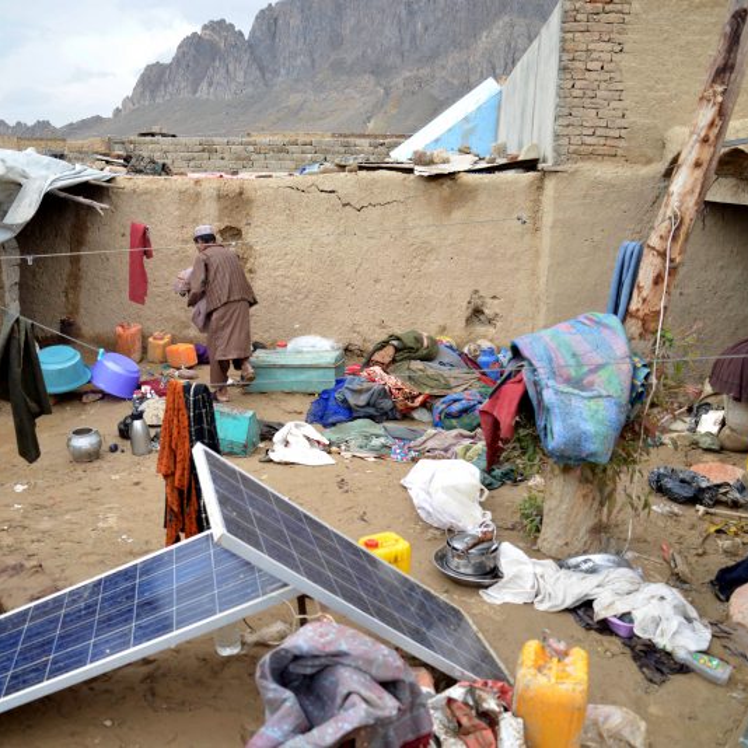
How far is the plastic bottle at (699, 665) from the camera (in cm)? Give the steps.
Edges: (673, 651), (729, 679)
True span: about 32.1 cm
Apparent span = sqrt((729 - 673)^2 + (679 - 651)^2) = 63 px
Focal length: about 740 px
Distance = focal length * true span / apparent span = 740 * 32.1 / 63 = 377.0 cm
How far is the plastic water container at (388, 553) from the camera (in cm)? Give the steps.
Edges: (358, 539), (410, 570)
True span: about 34.7 cm
Apparent span = sqrt((410 - 358)^2 + (570 - 539)^2) = 61 px
Distance = focal length * true span / apparent span = 740 * 34.7 / 61 = 421.0 cm
